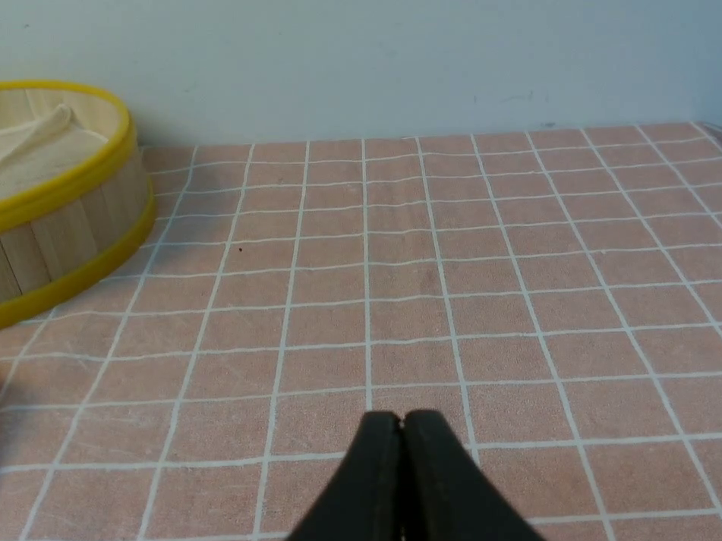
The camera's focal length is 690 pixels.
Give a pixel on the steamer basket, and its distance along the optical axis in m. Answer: 29,249, 0.407 m
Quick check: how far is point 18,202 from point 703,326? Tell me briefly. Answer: The segment joining point 18,202 and point 703,326 has a length of 0.381 m.
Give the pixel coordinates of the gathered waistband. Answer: This photo doesn't show any gathered waistband.
